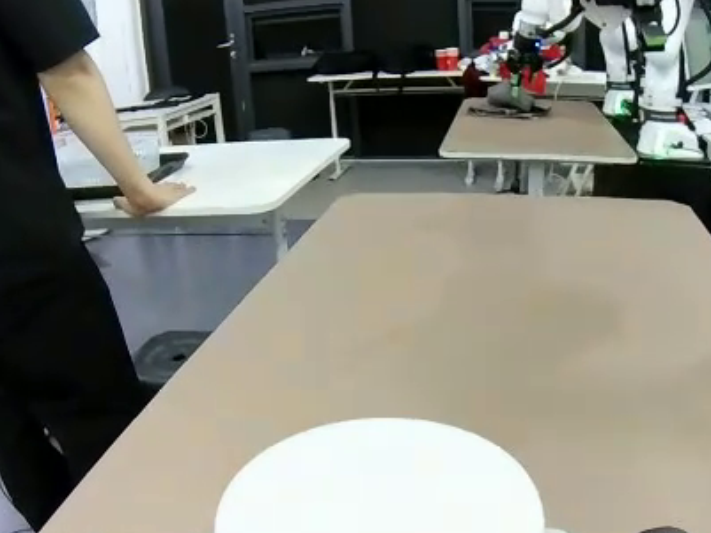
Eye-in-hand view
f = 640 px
the white side table near <229, 172> depth from viewpoint	138cm
the spot at pixel <117, 15> z-depth	526cm
d(the spot at pixel <300, 197>, the spot at pixel <626, 314>)	397cm
viewer distance to the spot at pixel <594, 55>	460cm
closest to lens, the spot at pixel <626, 314> or the spot at pixel <153, 172>	the spot at pixel <626, 314>
further back: the spot at pixel <555, 4> or the spot at pixel <270, 84>	the spot at pixel <270, 84>
the spot at pixel <300, 197> camera range	450cm
